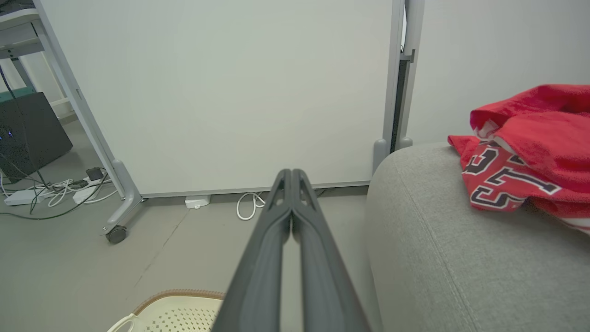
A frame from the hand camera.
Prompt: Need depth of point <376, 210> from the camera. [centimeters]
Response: about 43.5 cm

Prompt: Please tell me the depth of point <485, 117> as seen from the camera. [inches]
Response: about 11.2 in

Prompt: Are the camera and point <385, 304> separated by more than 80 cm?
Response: no

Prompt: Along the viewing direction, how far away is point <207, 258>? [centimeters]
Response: about 69.8 cm

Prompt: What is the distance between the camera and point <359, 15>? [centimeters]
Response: about 56.4 cm

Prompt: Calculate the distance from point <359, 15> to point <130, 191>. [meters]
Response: about 1.003 m

